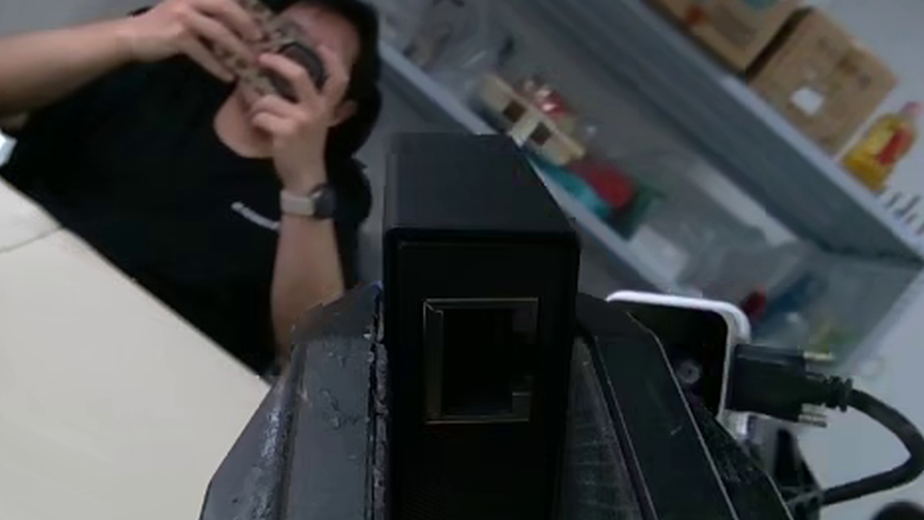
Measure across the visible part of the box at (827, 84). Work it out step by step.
Actual size ≈ 23.8 cm
Endpoints: (777, 41), (867, 118)
Apparent size = √((867 - 777)² + (118 - 41)²) = 118 px
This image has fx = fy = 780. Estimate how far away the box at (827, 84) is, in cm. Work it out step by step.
Distance from the camera = focal length × actual size / apparent size = 780 × 23.8 / 118 = 157.3 cm
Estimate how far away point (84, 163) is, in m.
0.915
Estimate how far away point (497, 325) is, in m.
0.083
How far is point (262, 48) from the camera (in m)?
0.791
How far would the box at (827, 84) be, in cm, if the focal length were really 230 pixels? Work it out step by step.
Distance from the camera = focal length × actual size / apparent size = 230 × 23.8 / 118 = 46.4 cm
